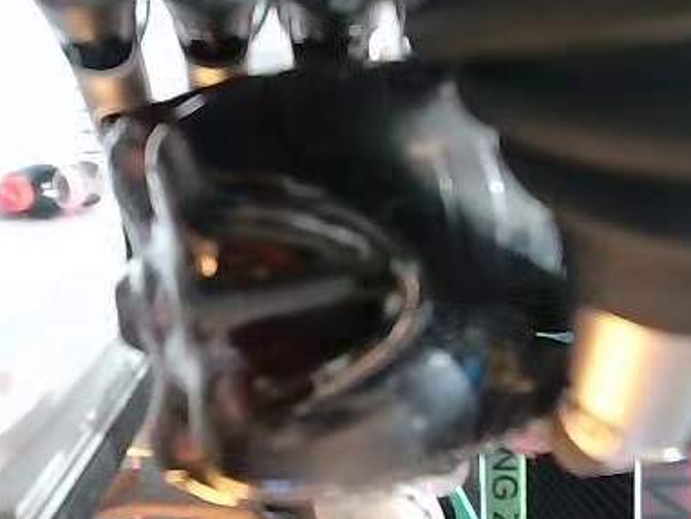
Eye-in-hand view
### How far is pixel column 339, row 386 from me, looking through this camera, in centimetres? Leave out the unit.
8.1

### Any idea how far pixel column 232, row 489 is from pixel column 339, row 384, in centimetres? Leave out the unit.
2.3

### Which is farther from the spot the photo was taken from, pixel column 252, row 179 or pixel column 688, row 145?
pixel column 252, row 179

